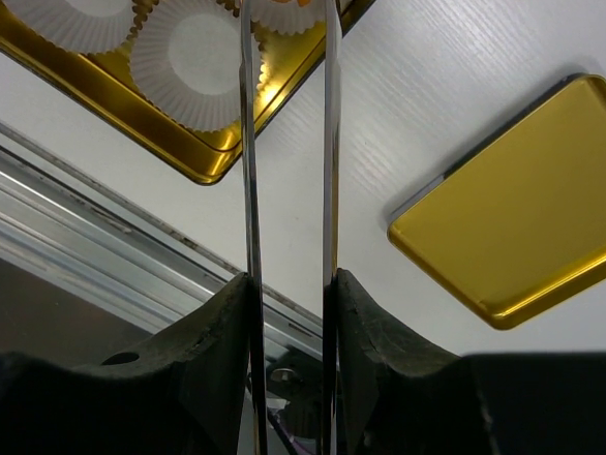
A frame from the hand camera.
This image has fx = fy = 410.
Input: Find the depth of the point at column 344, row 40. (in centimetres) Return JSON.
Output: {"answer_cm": 25.1}
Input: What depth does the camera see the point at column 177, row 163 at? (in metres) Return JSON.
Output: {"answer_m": 0.250}
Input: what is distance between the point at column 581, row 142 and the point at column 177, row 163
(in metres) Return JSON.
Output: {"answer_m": 0.274}
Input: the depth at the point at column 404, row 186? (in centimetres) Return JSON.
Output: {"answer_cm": 30.9}
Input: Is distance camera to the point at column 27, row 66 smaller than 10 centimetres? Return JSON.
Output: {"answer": false}
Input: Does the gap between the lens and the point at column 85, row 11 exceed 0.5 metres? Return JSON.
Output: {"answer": false}
